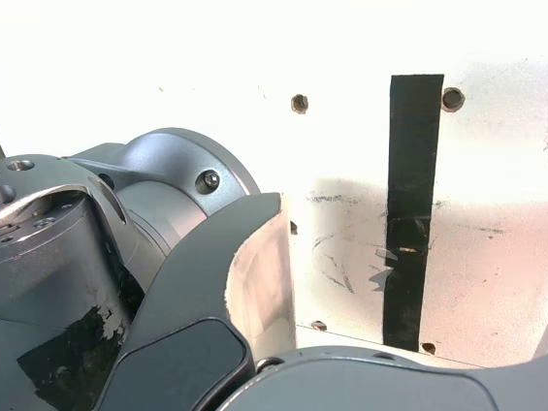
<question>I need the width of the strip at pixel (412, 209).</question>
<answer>0.021 m</answer>
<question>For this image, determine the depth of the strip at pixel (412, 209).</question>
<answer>0.181 m</answer>
